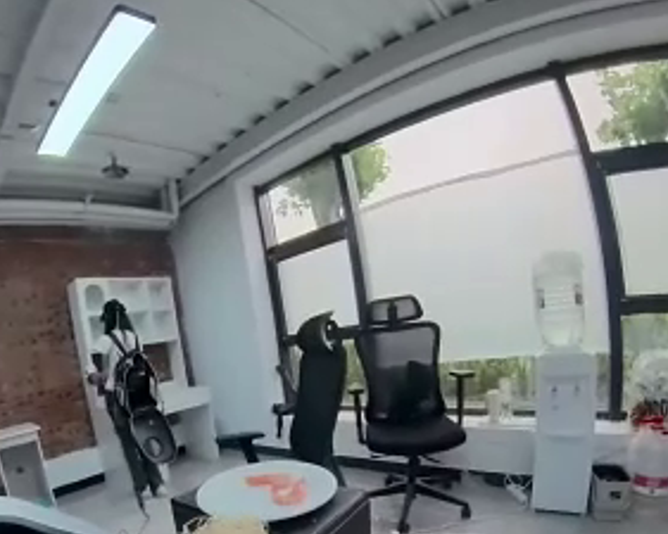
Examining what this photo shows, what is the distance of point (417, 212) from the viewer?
2872mm

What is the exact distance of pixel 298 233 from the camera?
335.0 centimetres

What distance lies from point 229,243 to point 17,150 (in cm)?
195.1

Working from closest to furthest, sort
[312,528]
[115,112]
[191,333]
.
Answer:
[312,528] < [115,112] < [191,333]

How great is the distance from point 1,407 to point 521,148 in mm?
4299

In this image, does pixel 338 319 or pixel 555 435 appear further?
pixel 338 319

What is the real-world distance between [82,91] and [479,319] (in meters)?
2.767

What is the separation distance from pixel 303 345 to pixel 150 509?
1801mm

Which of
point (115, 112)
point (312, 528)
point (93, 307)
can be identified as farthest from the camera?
point (93, 307)

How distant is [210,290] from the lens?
3.476m

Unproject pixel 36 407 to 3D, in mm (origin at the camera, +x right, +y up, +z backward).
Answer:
(-2453, -1005, -2154)

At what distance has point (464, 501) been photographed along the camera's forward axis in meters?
1.644

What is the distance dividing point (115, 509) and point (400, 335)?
94.27 inches

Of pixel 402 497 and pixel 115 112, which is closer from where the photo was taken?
pixel 402 497

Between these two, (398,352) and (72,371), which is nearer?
(398,352)

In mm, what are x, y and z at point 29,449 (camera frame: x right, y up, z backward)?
(-2154, -1165, -1710)

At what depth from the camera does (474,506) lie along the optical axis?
1752 mm

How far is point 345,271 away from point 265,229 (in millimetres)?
928

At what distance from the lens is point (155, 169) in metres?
3.266

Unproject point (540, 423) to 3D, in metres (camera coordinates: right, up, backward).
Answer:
(1.115, -0.715, -1.715)

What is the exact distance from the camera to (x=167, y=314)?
3.348m

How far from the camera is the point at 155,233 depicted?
3.710 m

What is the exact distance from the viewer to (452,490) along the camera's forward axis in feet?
6.485
